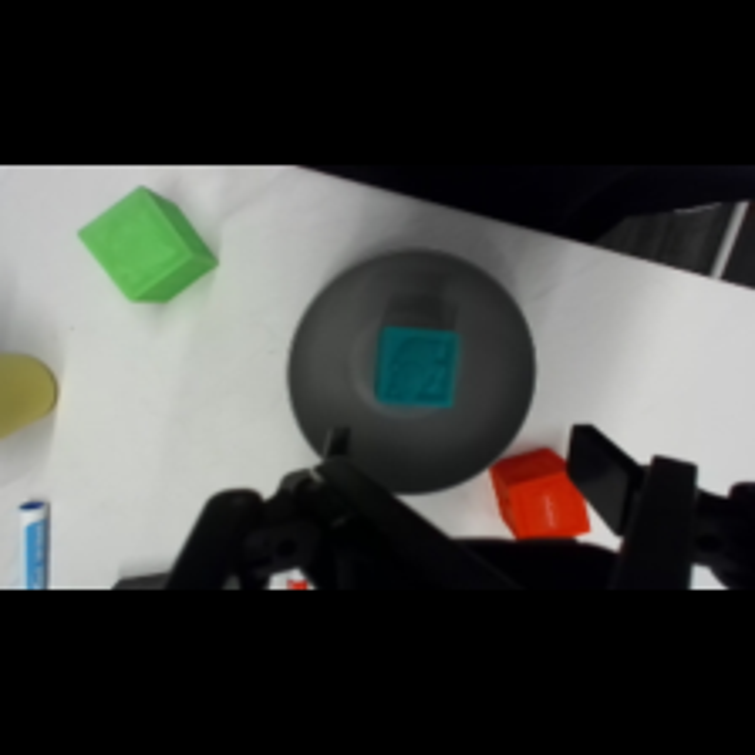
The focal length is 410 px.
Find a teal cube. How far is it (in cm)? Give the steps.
Location: (416, 369)
Edges: (375, 367), (456, 367)
Apparent size = 456 - 375 = 81 px
Real size ≈ 5.7 cm
Distance = focal length × real size / apparent size = 410 × 5.7 / 81 = 28.9 cm
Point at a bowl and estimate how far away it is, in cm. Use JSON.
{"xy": [338, 338], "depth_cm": 33.2}
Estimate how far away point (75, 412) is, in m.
0.343
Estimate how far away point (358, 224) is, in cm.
32.8
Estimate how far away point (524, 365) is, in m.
0.299
